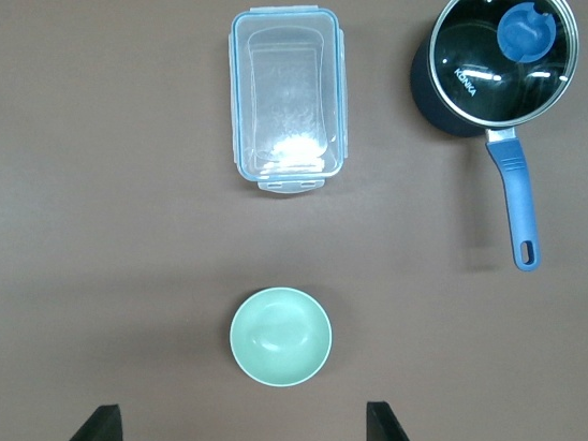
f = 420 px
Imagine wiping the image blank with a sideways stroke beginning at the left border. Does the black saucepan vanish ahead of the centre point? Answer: no
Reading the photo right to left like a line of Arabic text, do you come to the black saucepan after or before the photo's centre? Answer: before
